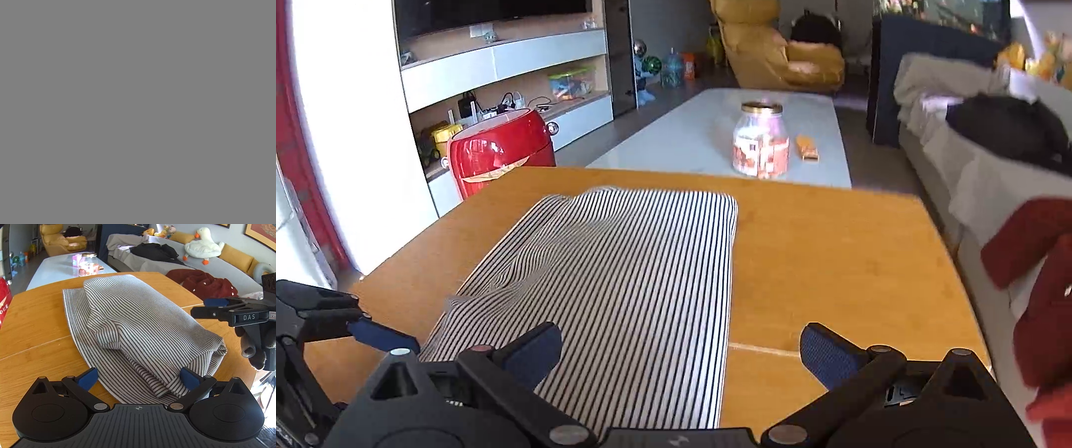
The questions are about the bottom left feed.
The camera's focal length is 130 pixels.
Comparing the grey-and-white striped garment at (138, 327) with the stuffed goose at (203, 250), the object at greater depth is the stuffed goose.
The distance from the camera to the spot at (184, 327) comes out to 21.1 centimeters.
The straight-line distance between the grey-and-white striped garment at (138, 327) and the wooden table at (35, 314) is 22.9 centimeters.
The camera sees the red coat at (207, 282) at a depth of 73.7 centimeters.
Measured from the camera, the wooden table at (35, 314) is 21.1 centimeters away.
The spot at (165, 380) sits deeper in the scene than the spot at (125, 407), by 7.8 centimeters.
